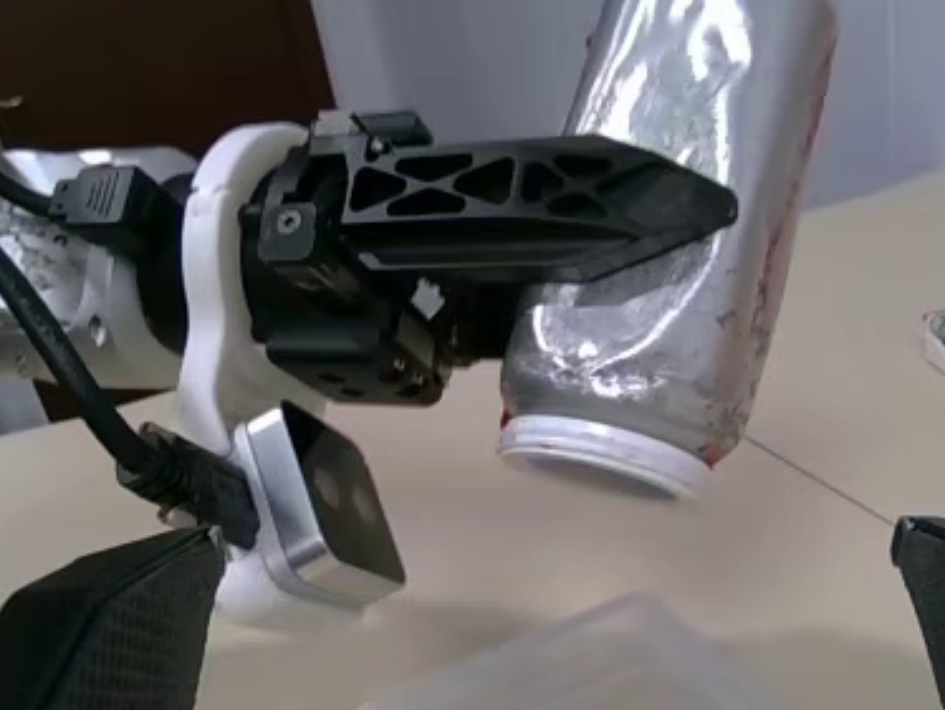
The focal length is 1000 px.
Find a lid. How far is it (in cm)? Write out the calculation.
Pixel: (554, 443)
Edges: (504, 430), (706, 479)
Apparent size = √((706 − 504)² + (479 − 430)²) = 208 px
Actual size ≈ 3.8 cm
Depth = focal length × actual size ÷ apparent size = 1000 × 3.8 ÷ 208 = 18.3 cm
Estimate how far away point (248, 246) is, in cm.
20.8
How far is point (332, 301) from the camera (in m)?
0.204
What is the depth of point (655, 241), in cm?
17.7
